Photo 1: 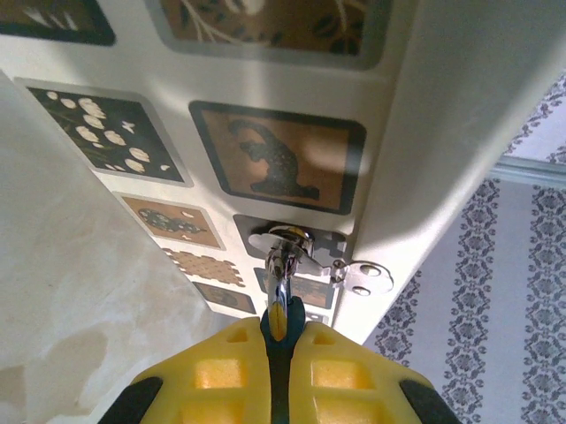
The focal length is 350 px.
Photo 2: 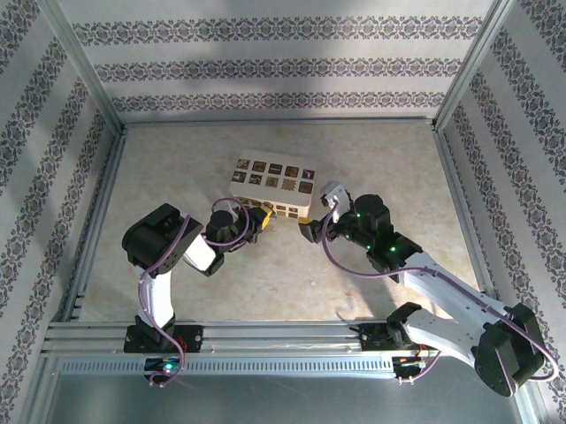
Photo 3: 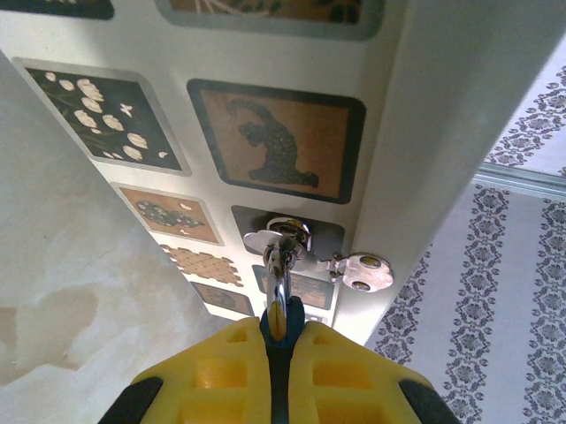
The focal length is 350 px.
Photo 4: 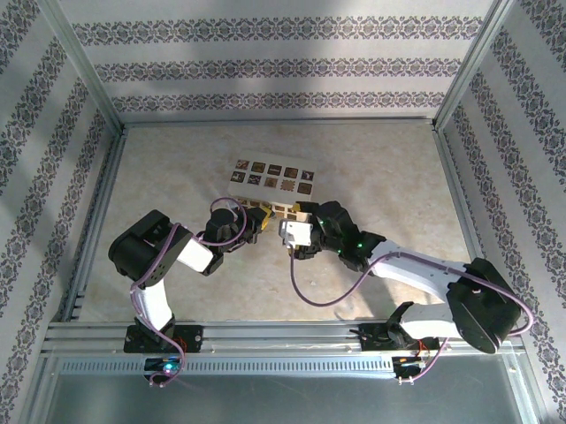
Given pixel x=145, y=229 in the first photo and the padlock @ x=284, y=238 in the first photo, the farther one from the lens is pixel x=145, y=229 in the first photo.
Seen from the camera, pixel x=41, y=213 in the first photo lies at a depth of seventy-eight millimetres.
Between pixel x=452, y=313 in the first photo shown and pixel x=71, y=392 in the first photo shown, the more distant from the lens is pixel x=452, y=313 in the first photo shown.
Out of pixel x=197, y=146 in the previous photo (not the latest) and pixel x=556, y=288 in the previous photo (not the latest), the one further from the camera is pixel x=556, y=288 in the previous photo (not the latest).
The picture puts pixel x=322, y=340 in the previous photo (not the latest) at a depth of eighty-one millimetres.
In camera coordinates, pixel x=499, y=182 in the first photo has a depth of seven hundred fifty millimetres.
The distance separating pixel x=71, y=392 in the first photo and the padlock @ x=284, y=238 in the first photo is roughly seventy-seven millimetres.
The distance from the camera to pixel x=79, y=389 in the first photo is one hundred two millimetres.
